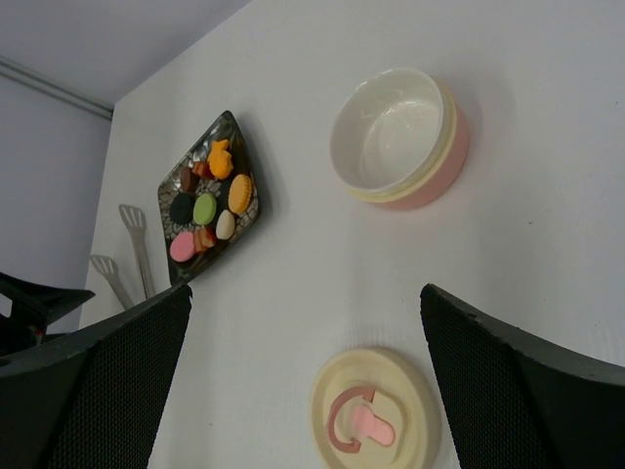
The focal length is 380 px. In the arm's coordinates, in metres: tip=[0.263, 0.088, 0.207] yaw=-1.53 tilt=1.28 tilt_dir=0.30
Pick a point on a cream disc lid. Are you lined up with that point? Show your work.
Cream disc lid: pixel (374, 409)
Going straight down, the gripper lands at: (467, 325)
Offset right in the image ≈ -0.078 m
Offset up in the image ≈ -0.064 m
Image right, in the arm's axes = (cos(yaw), sin(yaw)) = (cos(-1.53), sin(-1.53)) = (0.041, -0.999)
Image up, in the arm's axes = (-sin(yaw), cos(yaw)) = (0.999, 0.041)
Move = offset right × image right + offset up × image up = -0.078 × (0.041, -0.999) + (-0.064) × (0.999, 0.041) = (-0.067, 0.075) m
Target = tip + move = (0.263, 0.088) + (-0.067, 0.075) = (0.196, 0.163) m
Length of the move = √((-0.067)² + 0.075²) = 0.101 m
Lined up (within 0.02 m)? 0.101 ≥ 0.02, so no
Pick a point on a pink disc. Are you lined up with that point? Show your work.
Pink disc: pixel (181, 249)
Going straight down, the gripper lands at: (467, 325)
Offset right in the image ≈ -0.367 m
Offset up in the image ≈ 0.120 m
Image right, in the arm's axes = (cos(yaw), sin(yaw)) = (cos(-1.53), sin(-1.53)) = (0.041, -0.999)
Image up, in the arm's axes = (-sin(yaw), cos(yaw)) = (0.999, 0.041)
Move = offset right × image right + offset up × image up = -0.367 × (0.041, -0.999) + 0.120 × (0.999, 0.041) = (0.105, 0.372) m
Target = tip + move = (0.263, 0.088) + (0.105, 0.372) = (0.368, 0.460) m
Length of the move = √(0.105² + 0.372²) = 0.387 m
Lined up (within 0.02 m)? 0.387 ≥ 0.02, so no
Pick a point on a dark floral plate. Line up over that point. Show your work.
Dark floral plate: pixel (225, 127)
Going straight down, the gripper lands at: (467, 325)
Offset right in the image ≈ -0.280 m
Offset up in the image ≈ 0.277 m
Image right, in the arm's axes = (cos(yaw), sin(yaw)) = (cos(-1.53), sin(-1.53)) = (0.041, -0.999)
Image up, in the arm's axes = (-sin(yaw), cos(yaw)) = (0.999, 0.041)
Move = offset right × image right + offset up × image up = -0.280 × (0.041, -0.999) + 0.277 × (0.999, 0.041) = (0.265, 0.291) m
Target = tip + move = (0.263, 0.088) + (0.265, 0.291) = (0.528, 0.379) m
Length of the move = √(0.265² + 0.291²) = 0.394 m
Lined up to begin with (within 0.02 m)? 0.394 ≥ 0.02, so no
